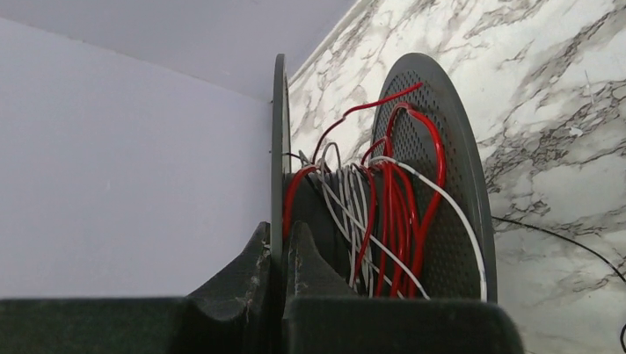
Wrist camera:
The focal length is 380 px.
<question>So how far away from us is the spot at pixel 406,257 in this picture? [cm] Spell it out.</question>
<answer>Sixteen centimetres</answer>
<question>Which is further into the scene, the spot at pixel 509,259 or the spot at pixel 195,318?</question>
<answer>The spot at pixel 509,259</answer>
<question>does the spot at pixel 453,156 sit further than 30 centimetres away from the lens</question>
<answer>No</answer>
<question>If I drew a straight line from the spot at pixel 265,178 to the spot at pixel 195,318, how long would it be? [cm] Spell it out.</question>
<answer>Seventy centimetres</answer>
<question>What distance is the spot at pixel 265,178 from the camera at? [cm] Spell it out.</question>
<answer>Seventy-three centimetres</answer>
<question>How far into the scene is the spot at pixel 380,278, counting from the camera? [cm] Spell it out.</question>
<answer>Sixteen centimetres</answer>
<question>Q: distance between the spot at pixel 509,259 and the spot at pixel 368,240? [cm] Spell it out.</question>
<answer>Nineteen centimetres</answer>
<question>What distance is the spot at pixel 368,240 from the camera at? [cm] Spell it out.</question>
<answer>Sixteen centimetres</answer>
